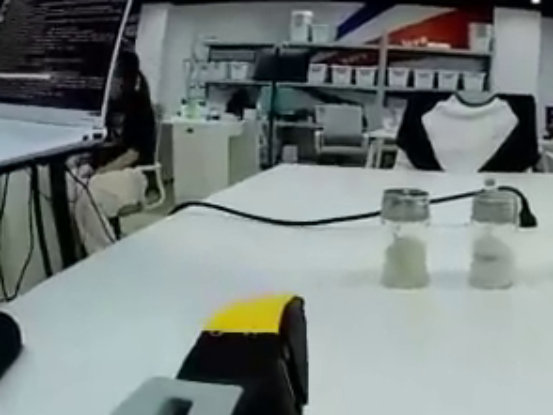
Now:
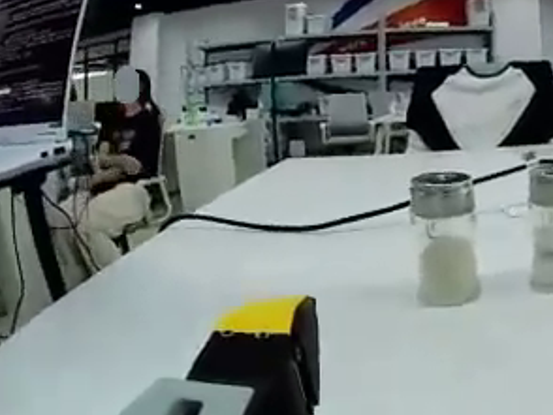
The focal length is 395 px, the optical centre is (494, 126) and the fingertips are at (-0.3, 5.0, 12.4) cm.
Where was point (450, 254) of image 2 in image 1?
[408, 251]
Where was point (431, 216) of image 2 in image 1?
[397, 220]
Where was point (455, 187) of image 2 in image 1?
[415, 200]
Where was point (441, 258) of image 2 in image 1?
[400, 253]
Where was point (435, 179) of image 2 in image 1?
[402, 192]
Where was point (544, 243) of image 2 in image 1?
[480, 250]
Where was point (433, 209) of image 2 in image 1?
[398, 215]
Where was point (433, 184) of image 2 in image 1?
[400, 196]
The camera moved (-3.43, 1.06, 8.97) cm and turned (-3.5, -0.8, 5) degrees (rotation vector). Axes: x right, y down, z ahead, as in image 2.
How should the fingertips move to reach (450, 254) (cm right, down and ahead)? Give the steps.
Same point in image 1: (408, 251)
Lens distortion: too large to triangulate
Estimated depth ≈ 25.4 cm
Right of the camera ≈ -3.0 cm
Down from the camera ≈ 8.6 cm
From the fingertips = (right, down, depth) - fingertips = (-3.0, 8.6, 25.4) - (-0.3, 5.0, 12.4) = (-2.7, 3.6, 13.0) cm
Is that point where the fingertips would close? no
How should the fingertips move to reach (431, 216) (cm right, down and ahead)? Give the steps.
Same point in image 1: (397, 220)
Lens distortion: too large to triangulate
Estimated depth ≈ 25.1 cm
Right of the camera ≈ -4.1 cm
Down from the camera ≈ 5.9 cm
From the fingertips = (right, down, depth) - fingertips = (-4.1, 5.9, 25.1) - (-0.3, 5.0, 12.4) = (-3.8, 0.9, 12.7) cm
Is that point where the fingertips would close? no
